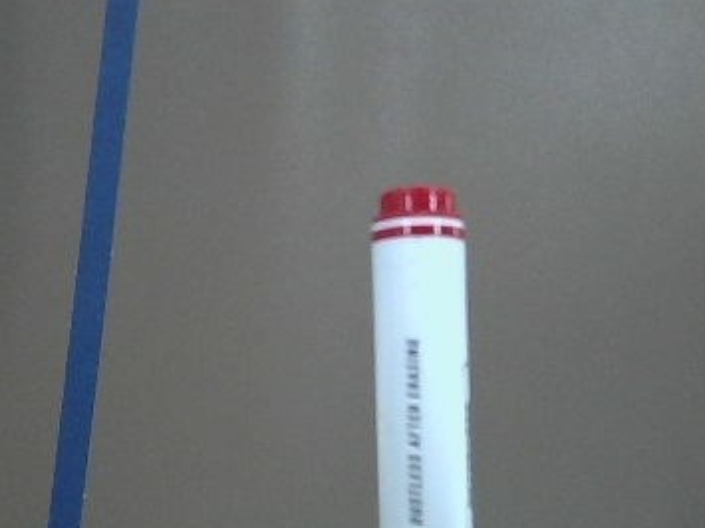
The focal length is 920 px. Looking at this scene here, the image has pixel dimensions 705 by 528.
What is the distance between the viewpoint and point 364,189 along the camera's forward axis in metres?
0.326

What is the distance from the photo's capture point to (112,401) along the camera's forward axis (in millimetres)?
304

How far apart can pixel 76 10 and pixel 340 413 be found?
0.160m

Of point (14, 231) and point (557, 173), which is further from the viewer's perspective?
point (557, 173)

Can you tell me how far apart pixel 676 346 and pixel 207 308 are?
176 millimetres

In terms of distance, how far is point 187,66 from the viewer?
0.316 meters

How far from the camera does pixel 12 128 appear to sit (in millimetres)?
303

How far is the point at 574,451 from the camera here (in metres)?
0.337

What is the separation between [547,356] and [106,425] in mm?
158

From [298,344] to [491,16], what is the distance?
0.137 m

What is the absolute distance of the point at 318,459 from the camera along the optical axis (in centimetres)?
31.7

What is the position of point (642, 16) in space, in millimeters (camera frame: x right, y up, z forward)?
(109, 93, 353)

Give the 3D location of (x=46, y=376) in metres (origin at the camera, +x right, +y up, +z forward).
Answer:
(-0.100, -0.037, 0.300)

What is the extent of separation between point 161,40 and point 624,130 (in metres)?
0.170

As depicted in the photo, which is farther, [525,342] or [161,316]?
[525,342]

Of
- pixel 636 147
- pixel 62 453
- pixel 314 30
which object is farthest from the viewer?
pixel 636 147

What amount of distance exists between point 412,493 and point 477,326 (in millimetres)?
205

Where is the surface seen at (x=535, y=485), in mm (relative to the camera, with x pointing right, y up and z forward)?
(67, -81, 333)

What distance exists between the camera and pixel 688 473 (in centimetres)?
34.5

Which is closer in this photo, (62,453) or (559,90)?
(62,453)

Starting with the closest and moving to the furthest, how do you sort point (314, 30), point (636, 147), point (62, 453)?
point (62, 453)
point (314, 30)
point (636, 147)

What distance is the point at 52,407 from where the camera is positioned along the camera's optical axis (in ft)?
0.984

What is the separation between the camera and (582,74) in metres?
0.346
